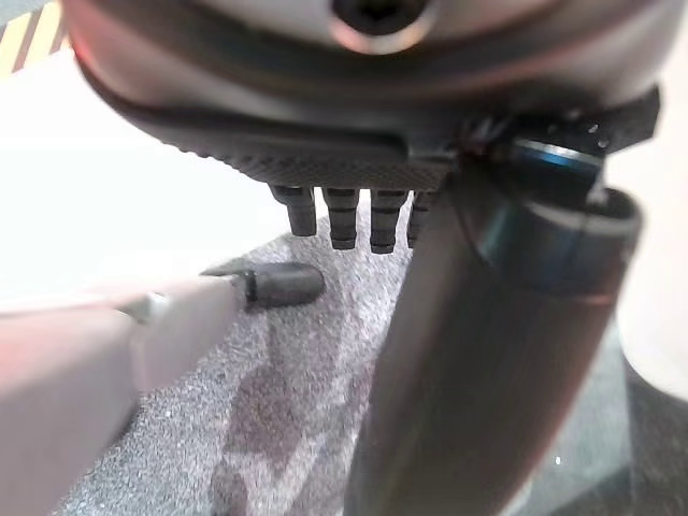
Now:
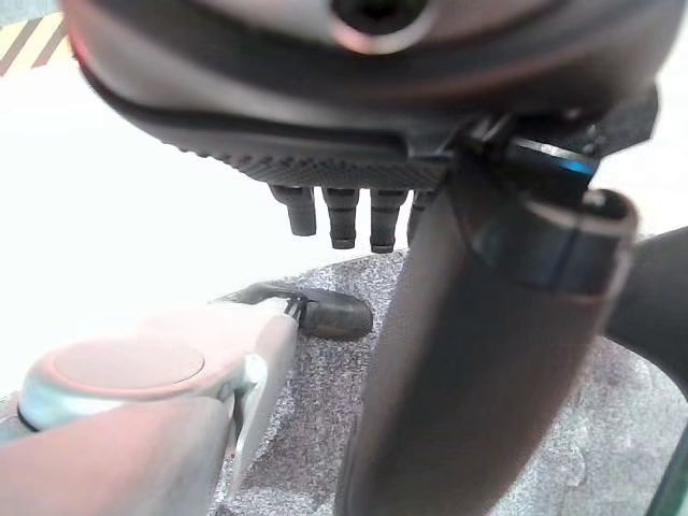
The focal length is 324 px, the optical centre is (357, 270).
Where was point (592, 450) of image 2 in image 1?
hidden
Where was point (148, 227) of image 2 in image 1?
[89, 236]
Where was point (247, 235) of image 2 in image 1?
[188, 226]
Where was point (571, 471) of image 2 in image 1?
hidden
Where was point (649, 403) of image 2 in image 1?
hidden
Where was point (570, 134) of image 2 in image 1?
on the gripper
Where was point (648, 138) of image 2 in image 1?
on the gripper
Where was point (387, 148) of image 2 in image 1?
on the gripper
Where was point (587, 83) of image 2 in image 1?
on the gripper
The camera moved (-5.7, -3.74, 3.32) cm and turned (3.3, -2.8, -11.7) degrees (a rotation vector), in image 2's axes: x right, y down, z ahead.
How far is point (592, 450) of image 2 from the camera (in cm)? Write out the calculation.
Same point in image 1: hidden, so can't triangulate
Estimated depth ≈ 54.1 cm
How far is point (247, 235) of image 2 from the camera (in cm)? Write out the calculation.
Same point in image 1: (188, 226)
Lens distortion: small
Without the rotation = (188, 226) rotated by (-3.3, 2.8, 11.7) degrees = (219, 215)
Shift in x = 219 - 247 = -28 px
Pixels from centre = 219 - 357 = -138 px
Depth = (focal length · move right - pixels from centre · move ahead) / shift = (324 · (-5.7) - (-138) · 3.32) / (-28) = (-1846.8 - (-458.16)) / (-28) = -1388.64 / (-28) = 49.6 cm
